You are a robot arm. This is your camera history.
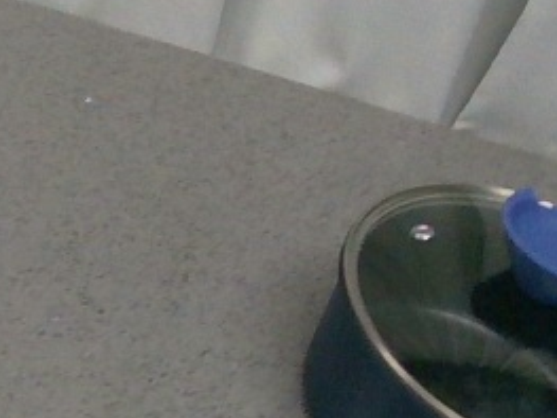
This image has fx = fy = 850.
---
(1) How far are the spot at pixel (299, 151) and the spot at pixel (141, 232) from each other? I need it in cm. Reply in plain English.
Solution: Best guess: 15.6 cm.
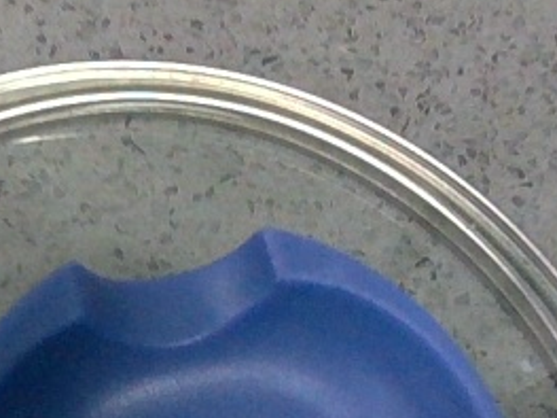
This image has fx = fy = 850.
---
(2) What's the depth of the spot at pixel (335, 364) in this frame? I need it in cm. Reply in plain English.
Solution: Estimated at 9.3 cm.
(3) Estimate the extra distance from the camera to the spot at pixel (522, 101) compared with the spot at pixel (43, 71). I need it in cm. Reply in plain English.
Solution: 3.5 cm more distance.
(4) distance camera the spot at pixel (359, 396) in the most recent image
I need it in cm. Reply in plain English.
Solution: Close to 9.2 cm.
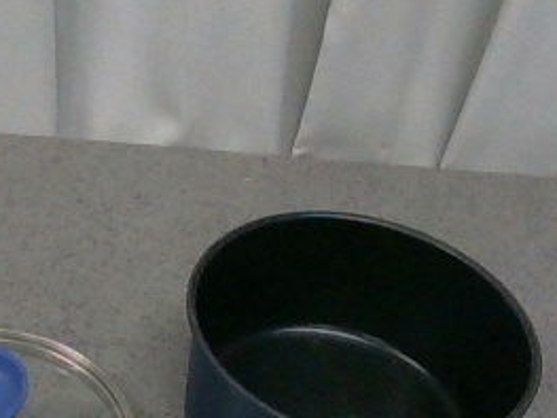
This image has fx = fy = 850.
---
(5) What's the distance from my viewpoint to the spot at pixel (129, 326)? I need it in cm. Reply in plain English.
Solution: It's roughly 51.0 cm from the lens.
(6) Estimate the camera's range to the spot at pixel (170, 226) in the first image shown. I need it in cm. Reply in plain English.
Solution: 50.8 cm.
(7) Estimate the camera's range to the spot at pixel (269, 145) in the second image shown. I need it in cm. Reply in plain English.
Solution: Its depth is about 16.4 cm.
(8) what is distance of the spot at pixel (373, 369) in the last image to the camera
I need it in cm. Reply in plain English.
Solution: The spot at pixel (373, 369) in the last image sits about 50.6 cm away.
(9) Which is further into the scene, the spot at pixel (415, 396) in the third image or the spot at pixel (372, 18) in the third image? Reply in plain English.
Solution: The more distant is the spot at pixel (372, 18) in the third image.
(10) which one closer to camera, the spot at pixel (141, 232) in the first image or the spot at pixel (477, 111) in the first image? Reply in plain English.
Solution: The spot at pixel (141, 232) in the first image is nearer the lens.
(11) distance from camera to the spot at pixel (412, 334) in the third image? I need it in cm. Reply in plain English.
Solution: About 50.7 cm.
